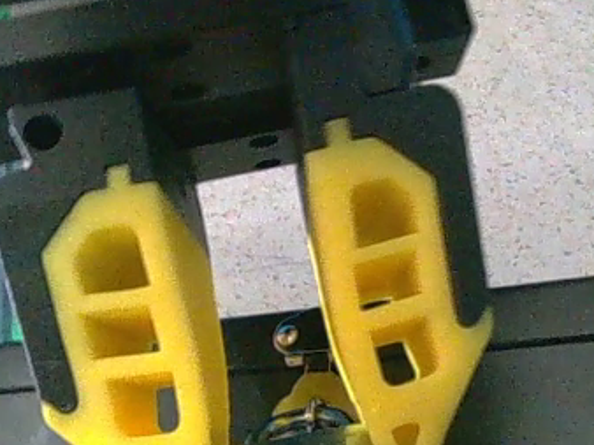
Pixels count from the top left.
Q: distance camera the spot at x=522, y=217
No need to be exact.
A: Approx. 418 mm
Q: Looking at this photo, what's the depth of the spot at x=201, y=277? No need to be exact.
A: Approx. 129 mm
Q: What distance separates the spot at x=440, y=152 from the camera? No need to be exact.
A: Approx. 109 mm
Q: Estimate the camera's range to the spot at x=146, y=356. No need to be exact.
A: Approx. 110 mm
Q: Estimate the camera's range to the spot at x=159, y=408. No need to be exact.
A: Approx. 117 mm
